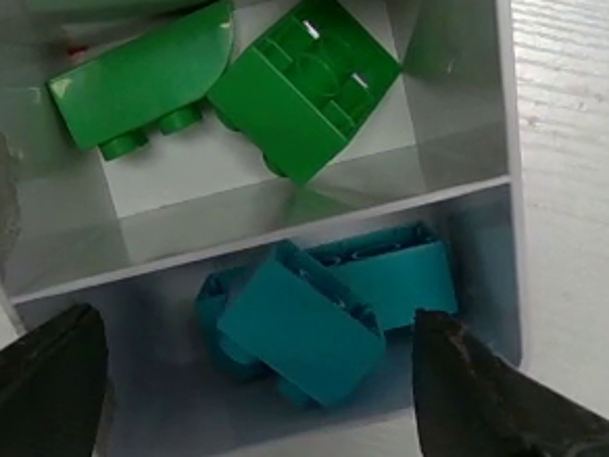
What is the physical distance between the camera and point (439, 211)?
0.210m

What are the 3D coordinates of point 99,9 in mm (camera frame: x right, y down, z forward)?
(-41, -44, 162)

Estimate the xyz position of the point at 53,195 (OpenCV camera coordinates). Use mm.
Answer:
(-56, -7, 182)

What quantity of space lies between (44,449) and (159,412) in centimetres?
8.5

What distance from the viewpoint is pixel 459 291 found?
8.17 inches

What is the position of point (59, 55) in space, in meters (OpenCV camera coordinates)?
(-0.061, -0.043, 0.202)

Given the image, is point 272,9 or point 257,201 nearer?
point 257,201

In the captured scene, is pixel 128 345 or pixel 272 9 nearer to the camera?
pixel 128 345

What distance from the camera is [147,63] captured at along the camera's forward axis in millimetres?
194

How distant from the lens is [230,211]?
0.611ft

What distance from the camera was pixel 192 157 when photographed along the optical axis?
0.231 metres

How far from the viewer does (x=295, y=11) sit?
0.199 metres

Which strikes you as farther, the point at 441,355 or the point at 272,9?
the point at 272,9

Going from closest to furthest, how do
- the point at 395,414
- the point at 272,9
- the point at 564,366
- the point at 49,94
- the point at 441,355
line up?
the point at 441,355, the point at 395,414, the point at 49,94, the point at 272,9, the point at 564,366

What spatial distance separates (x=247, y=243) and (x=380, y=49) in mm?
94

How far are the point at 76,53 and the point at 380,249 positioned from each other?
93mm

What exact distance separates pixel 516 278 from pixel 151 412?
0.304 feet

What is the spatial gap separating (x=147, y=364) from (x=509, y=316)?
3.87 inches

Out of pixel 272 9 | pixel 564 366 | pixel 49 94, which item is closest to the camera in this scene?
pixel 49 94

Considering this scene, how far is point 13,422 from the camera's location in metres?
0.100

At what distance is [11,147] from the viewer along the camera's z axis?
163 millimetres

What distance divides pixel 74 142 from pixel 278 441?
0.092 meters

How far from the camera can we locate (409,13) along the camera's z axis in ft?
0.624
